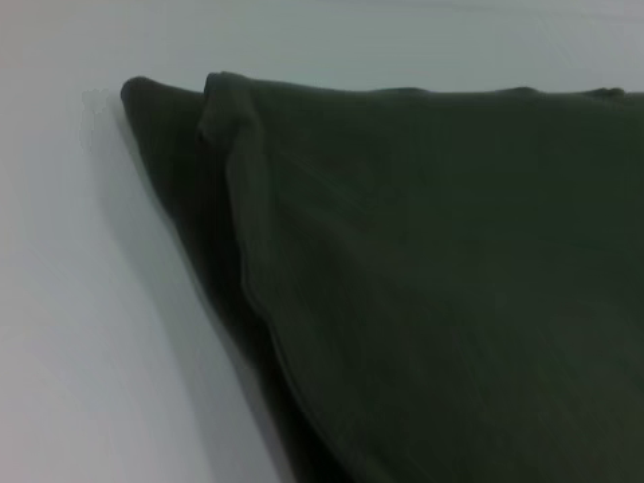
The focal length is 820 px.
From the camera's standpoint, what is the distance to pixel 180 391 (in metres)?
0.224

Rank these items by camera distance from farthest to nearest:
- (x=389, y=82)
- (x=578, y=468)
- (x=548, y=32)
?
1. (x=548, y=32)
2. (x=389, y=82)
3. (x=578, y=468)

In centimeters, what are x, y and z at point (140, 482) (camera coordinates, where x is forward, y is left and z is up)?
(20.2, 4.5, -6.0)

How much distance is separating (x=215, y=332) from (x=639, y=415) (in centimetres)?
14.3

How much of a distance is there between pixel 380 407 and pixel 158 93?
140mm

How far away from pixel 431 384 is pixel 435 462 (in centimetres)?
2.5

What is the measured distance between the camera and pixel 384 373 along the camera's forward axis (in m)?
0.247

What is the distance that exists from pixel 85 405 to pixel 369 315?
9.2 cm

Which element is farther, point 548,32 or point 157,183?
point 548,32

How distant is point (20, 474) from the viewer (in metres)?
0.193

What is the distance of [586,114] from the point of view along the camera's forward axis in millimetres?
410

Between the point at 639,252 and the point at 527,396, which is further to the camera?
the point at 639,252

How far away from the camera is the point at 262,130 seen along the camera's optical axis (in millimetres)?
301

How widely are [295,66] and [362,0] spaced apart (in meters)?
0.086

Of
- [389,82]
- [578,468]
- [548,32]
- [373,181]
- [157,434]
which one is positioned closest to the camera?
[157,434]

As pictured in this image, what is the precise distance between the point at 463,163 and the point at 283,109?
0.268ft

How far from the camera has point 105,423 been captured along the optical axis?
21.0 centimetres

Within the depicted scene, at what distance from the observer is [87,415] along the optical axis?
0.687 ft

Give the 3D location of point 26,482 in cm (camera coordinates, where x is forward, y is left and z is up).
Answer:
(19.2, 7.0, -5.7)

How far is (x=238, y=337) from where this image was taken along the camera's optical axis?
0.245m

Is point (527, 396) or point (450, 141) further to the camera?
point (450, 141)

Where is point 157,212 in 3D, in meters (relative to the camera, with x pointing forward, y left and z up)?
(0.267, 0.054, 0.010)

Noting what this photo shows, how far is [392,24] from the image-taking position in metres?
0.413
